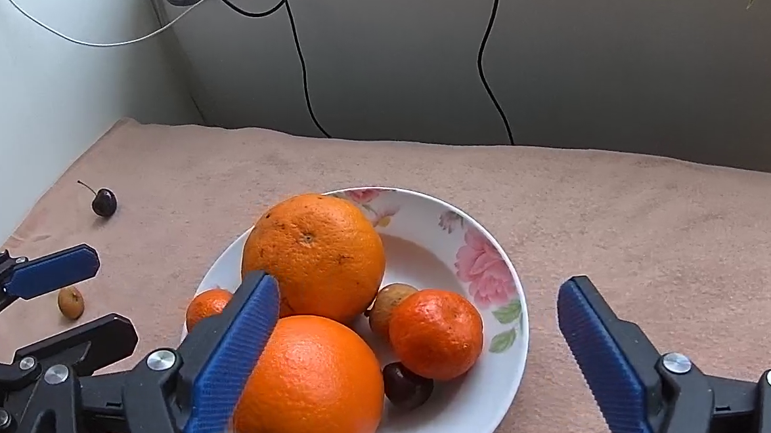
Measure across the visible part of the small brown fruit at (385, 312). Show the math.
True size ≈ 2.9 cm
Edge pixels: (374, 333), (403, 283)
Size in the image = √((403 − 374)² + (333 − 283)²) = 58 px
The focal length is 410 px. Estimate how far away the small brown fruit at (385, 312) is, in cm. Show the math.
Distance from the camera = focal length × true size / size in the image = 410 × 2.9 / 58 = 20.5 cm
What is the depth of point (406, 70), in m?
0.433
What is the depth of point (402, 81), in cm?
44.4
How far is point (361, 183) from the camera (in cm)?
29.8
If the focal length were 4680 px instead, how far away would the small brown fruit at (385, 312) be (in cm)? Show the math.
Distance from the camera = focal length × true size / size in the image = 4680 × 2.9 / 58 = 234.0 cm
